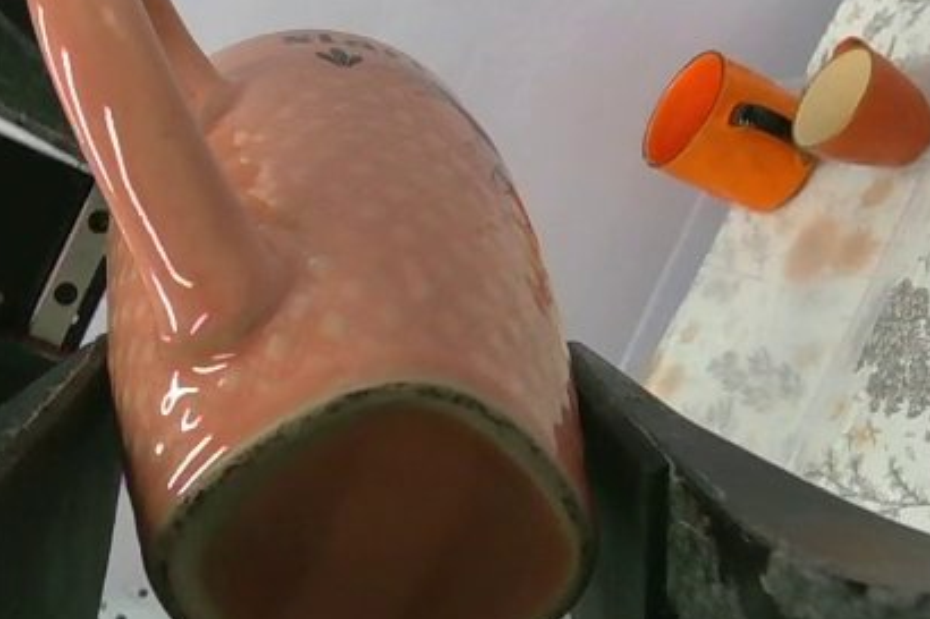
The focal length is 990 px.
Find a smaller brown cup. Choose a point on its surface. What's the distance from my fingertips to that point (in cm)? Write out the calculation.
Where the fingertips would meet: pixel (335, 365), depth: about 14.9 cm
Smaller brown cup: pixel (869, 121), depth: about 52.8 cm
Forward = object depth - fingertip depth = 52.8 - 14.9 = 37.9 cm
Right of the fingertips: about 28.7 cm
Down from the fingertips: about -8.5 cm
Straight-line distance = sqrt(forward^2 + right^2 + down^2) = sqrt(37.9^2 + 28.7^2 + (-8.5)^2) = 48.3 cm
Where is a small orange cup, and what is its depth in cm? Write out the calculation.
Pixel: (722, 148)
Edge pixels: (663, 98), (808, 174)
Span in the image = sqrt((808 - 663)^2 + (174 - 98)^2) = 164 px
True span: about 11.2 cm
Distance from the camera = focal length * true span / span in the image = 990 * 11.2 / 164 = 67.6 cm
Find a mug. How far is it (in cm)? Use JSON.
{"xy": [354, 454], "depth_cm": 9.7}
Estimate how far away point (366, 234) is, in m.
0.109
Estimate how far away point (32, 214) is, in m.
0.238
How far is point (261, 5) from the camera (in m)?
0.732
